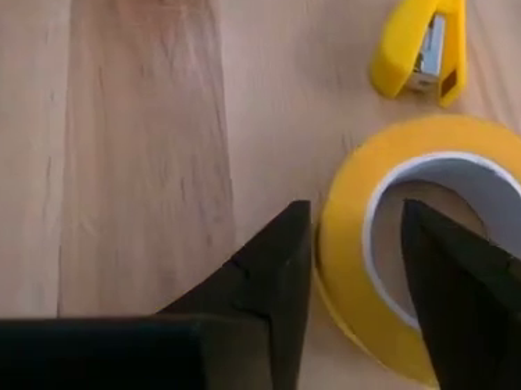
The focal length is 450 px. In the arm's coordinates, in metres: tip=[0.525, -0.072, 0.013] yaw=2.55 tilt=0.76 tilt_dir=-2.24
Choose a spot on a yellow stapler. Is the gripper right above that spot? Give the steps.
Yellow stapler: pixel (425, 34)
Spot straight below the gripper: (363, 216)
Offset right in the picture ~ 0.019 m
Offset up in the picture ~ 0.054 m
Picture right, in the arm's axes = (cos(yaw), sin(yaw)) = (cos(2.55), sin(2.55)) = (-0.830, 0.558)
Picture up, in the arm's axes = (-sin(yaw), cos(yaw)) = (-0.558, -0.830)
Move = offset right * picture right + offset up * picture up = 0.019 * (-0.830, 0.558) + 0.054 * (-0.558, -0.830) = (-0.046, -0.034) m
New position = tip + move = (0.525, -0.072) + (-0.046, -0.034) = (0.479, -0.106) m
Length of the move = sqrt((-0.046)**2 + (-0.034)**2) = 0.057 m
Lined up (within 0.02 m)? 0.057 >= 0.02, so no
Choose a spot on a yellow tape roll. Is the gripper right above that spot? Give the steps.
Yellow tape roll: pixel (343, 226)
Spot straight below the gripper: (363, 216)
Offset right in the picture ~ -0.007 m
Offset up in the picture ~ -0.004 m
Picture right, in the arm's axes = (cos(yaw), sin(yaw)) = (cos(2.55), sin(2.55)) = (-0.830, 0.558)
Picture up, in the arm's axes = (-sin(yaw), cos(yaw)) = (-0.558, -0.830)
Move = offset right * picture right + offset up * picture up = -0.007 * (-0.830, 0.558) + (-0.004) * (-0.558, -0.830) = (0.008, -0.001) m
New position = tip + move = (0.525, -0.072) + (0.008, -0.001) = (0.533, -0.073) m
Length of the move = sqrt(0.008**2 + (-0.001)**2) = 0.008 m
Lined up (within 0.02 m)? 0.008 < 0.02, so yes
